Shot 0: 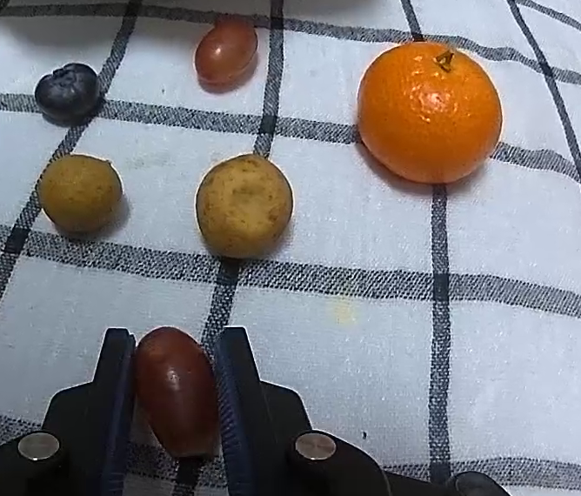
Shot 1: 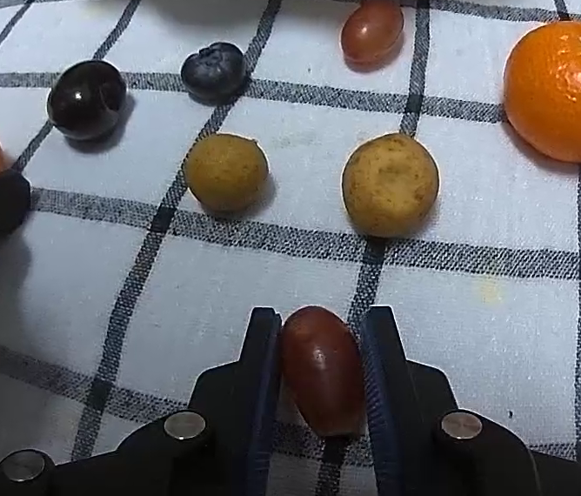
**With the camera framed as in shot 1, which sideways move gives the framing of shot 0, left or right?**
Right

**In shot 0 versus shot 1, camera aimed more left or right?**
Right

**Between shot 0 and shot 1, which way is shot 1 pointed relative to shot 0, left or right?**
Left

